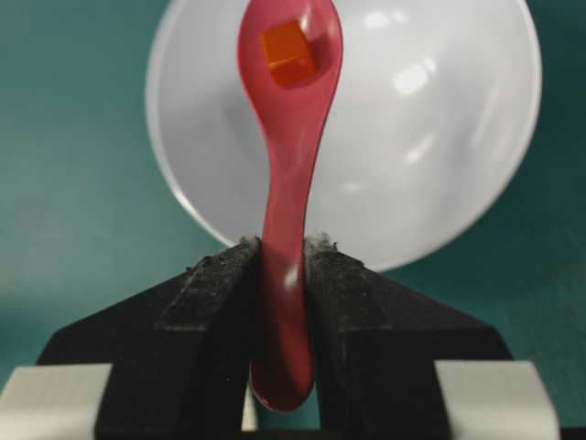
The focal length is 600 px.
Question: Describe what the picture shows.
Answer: A black gripper holds a red spoon with a small orange block in it, above a white bowl on a green surface.

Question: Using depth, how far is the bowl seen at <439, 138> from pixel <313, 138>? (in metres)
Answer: About 0.117 metres.

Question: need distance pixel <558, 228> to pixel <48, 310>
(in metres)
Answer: About 0.262 metres.

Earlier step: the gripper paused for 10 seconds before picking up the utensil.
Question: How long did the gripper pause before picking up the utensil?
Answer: 10 seconds

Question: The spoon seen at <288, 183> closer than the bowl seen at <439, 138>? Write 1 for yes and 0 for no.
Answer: 1

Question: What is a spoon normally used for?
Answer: A spoon is normally used for scooping, stirring or eating food.

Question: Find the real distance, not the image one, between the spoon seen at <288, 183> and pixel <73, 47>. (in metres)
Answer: About 0.244 metres.

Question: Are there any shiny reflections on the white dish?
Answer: Yes, several bright highlights

